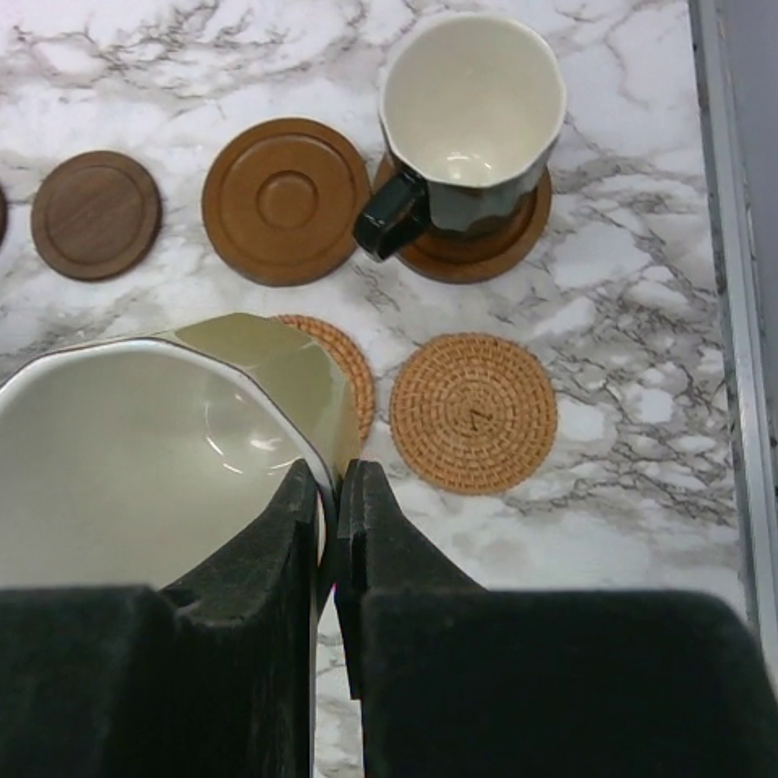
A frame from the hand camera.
Query: What does the woven coaster at (475,414) measure across?
Result: 0.099 m
Query: From this vantage point, how far off is the cream cup at (472,106)?
Result: 0.325 m
Query: Depth estimate for the yellow cup at (138,456), please.
Result: 0.173 m
